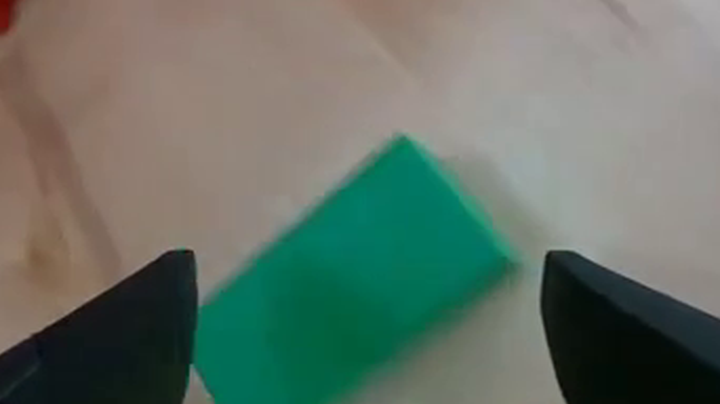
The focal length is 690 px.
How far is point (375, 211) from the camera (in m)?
0.13
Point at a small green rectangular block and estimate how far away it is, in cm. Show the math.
Location: (350, 293)
Endpoints: (217, 403), (464, 195)
Size in the image = √((464 - 217)² + (403 - 195)²) = 323 px
Real size ≈ 6.2 cm
Depth = focal length · real size / size in the image = 690 · 6.2 / 323 = 13.2 cm
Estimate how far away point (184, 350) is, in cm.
9.0
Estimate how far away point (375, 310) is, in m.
0.12
